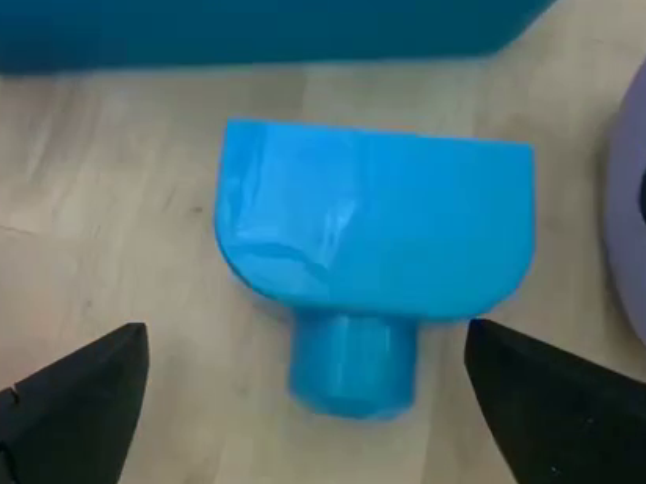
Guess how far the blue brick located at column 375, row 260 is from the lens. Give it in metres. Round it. 0.09 m
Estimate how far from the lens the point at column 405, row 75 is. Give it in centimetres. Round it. 14 cm
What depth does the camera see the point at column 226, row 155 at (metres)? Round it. 0.10 m
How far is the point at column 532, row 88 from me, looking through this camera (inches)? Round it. 6 in
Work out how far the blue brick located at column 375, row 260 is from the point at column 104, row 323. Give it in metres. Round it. 0.07 m
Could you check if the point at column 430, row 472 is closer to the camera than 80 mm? no
